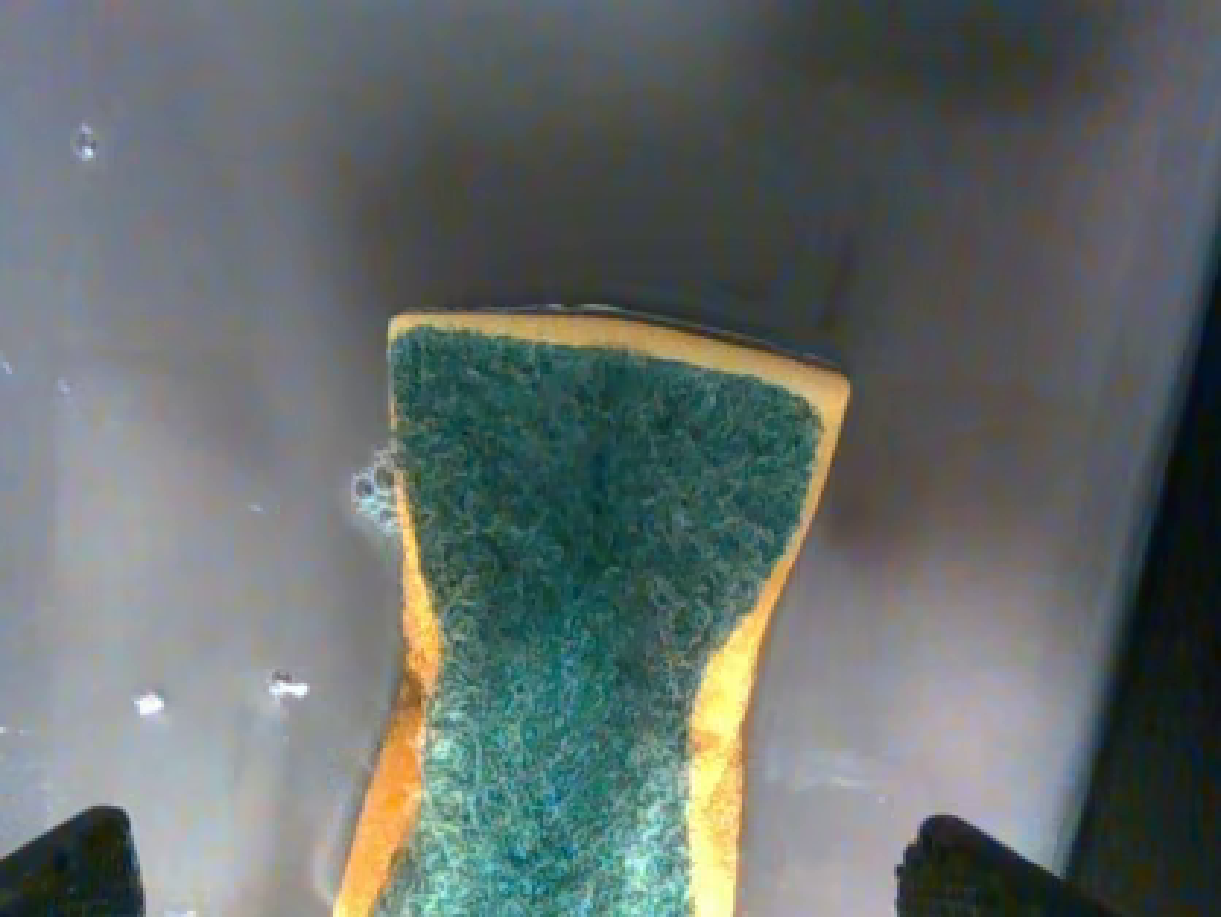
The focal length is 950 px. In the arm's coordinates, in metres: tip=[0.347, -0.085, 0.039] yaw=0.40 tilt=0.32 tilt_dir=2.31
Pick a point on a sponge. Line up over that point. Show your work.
Sponge: at (614, 439)
Going straight down, the gripper lands at: (532, 784)
Gap right in the image ≈ 0.009 m
Gap up in the image ≈ 0.042 m
Image right, in the arm's axes = (cos(yaw), sin(yaw)) = (cos(0.40), sin(0.40)) = (0.921, 0.389)
Image up, in the arm's axes = (-sin(yaw), cos(yaw)) = (-0.389, 0.921)
Move = gap right × image right + gap up × image up = 0.009 × (0.921, 0.389) + 0.042 × (-0.389, 0.921) = (-0.008, 0.042) m
Goal = tip + move = (0.347, -0.085) + (-0.008, 0.042) = (0.339, -0.043) m
Length of the move = √((-0.008)² + 0.042²) = 0.043 m
Lined up to begin with (within 0.02 m)? 0.043 ≥ 0.02, so no
